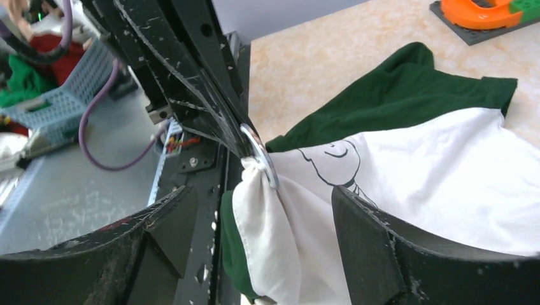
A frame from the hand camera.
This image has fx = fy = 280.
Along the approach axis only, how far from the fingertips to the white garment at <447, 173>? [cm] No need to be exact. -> 10 cm
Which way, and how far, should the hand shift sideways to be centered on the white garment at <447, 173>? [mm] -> 207 mm to the right
